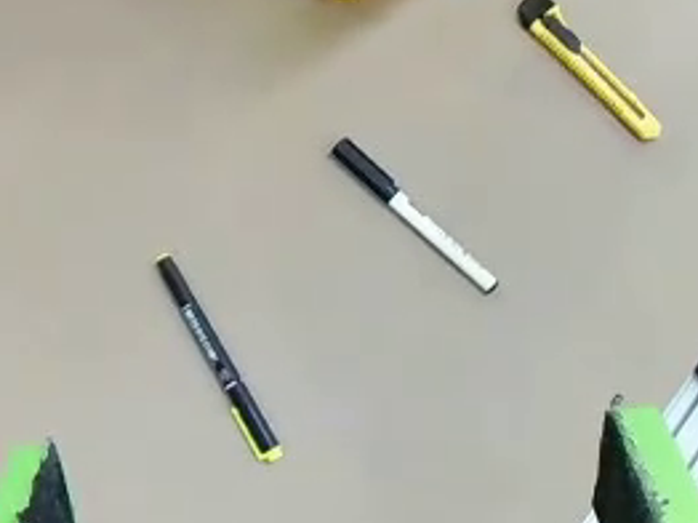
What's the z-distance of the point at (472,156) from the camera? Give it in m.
0.657m
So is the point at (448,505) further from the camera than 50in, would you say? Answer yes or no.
no
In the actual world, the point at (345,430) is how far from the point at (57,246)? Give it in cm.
19.7cm
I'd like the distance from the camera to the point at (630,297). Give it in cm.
65.3cm
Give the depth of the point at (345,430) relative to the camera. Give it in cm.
55.5cm
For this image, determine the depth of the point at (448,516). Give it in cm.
55.4cm
